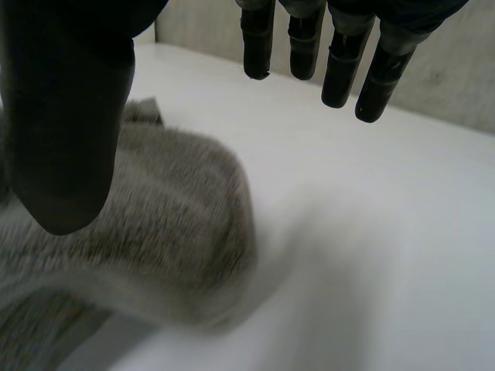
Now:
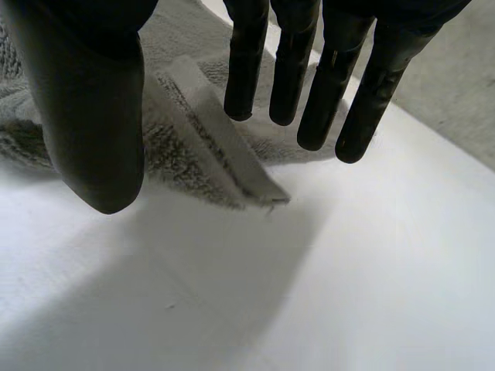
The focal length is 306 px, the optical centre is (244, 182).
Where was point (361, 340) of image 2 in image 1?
out of view
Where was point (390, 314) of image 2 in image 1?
out of view
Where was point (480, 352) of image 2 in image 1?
out of view
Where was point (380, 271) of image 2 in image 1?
out of view
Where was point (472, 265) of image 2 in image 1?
out of view
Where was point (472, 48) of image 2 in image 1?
out of view
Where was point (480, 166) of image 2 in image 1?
out of view
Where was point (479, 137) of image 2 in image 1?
out of view
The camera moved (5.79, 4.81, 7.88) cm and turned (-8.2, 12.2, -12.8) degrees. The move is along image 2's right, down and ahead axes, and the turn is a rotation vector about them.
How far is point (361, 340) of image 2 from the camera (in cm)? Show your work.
Same point in image 1: out of view, so can't triangulate
Depth: about 15.3 cm
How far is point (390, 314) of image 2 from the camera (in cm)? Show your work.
Same point in image 1: out of view, so can't triangulate
Depth: about 17.3 cm
